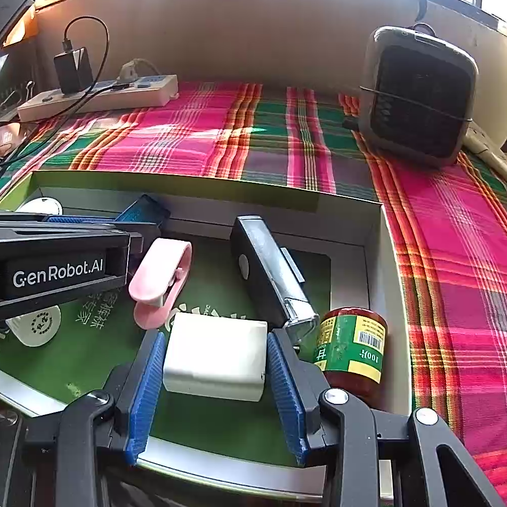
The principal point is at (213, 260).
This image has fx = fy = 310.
> Identify the pink clip and give its position relative to the camera as x, y, z in m, using the axes x right, y down, z forward.
-0.021, 0.000, 0.150
> Determine the vector, in m, from the camera's origin to the red-lidded green jar, with components along x right, y down, z forward.
0.053, 0.031, 0.107
